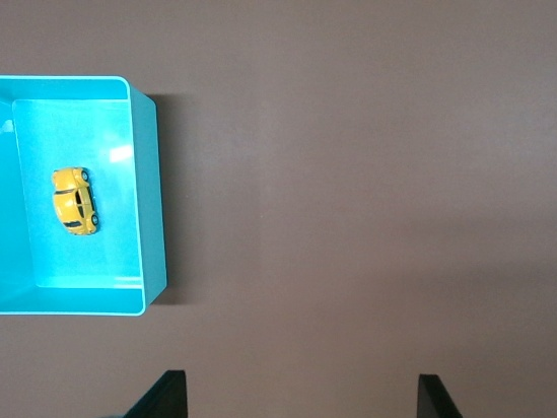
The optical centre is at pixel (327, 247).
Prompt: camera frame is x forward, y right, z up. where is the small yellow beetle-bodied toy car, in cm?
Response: (59.1, -38.5, 7.7)

